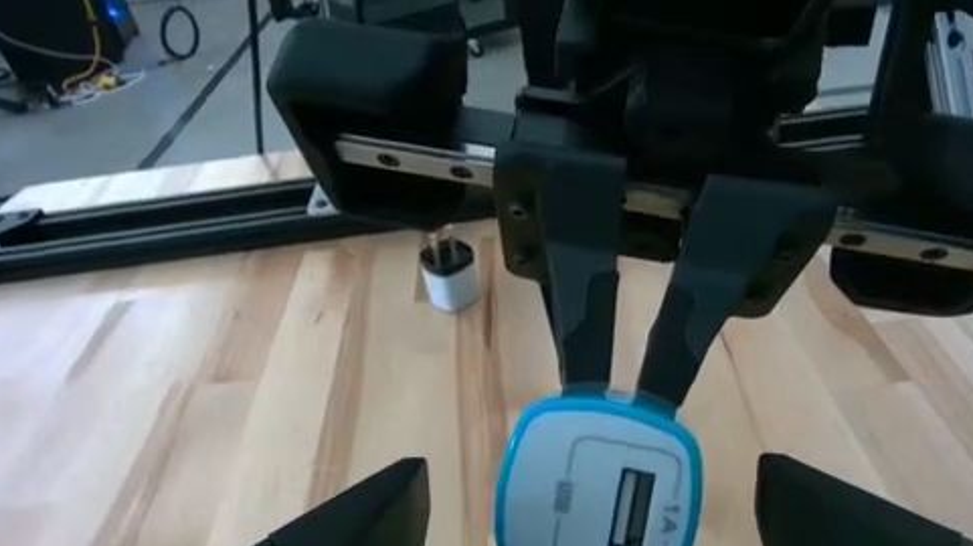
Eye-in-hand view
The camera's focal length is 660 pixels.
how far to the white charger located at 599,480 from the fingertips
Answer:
1.7 cm
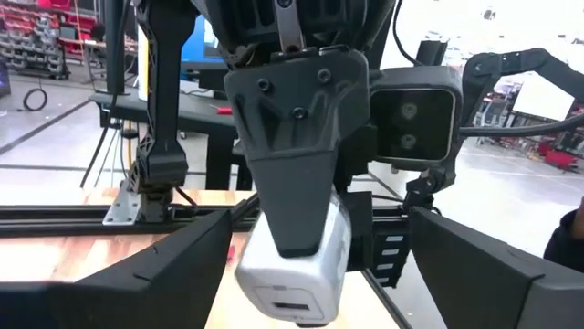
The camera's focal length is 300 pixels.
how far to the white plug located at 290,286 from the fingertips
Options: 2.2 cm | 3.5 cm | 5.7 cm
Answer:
3.5 cm
